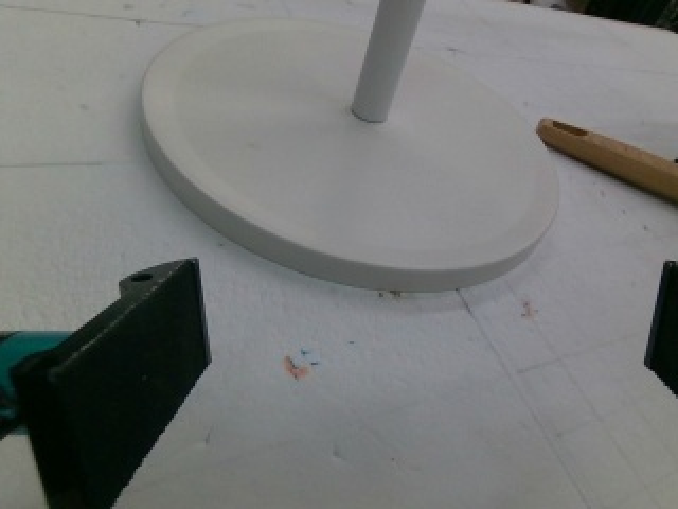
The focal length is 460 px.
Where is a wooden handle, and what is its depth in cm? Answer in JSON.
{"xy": [630, 164], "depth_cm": 28.5}
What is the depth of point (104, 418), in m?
0.059
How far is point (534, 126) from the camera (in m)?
0.320
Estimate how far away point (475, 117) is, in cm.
27.4
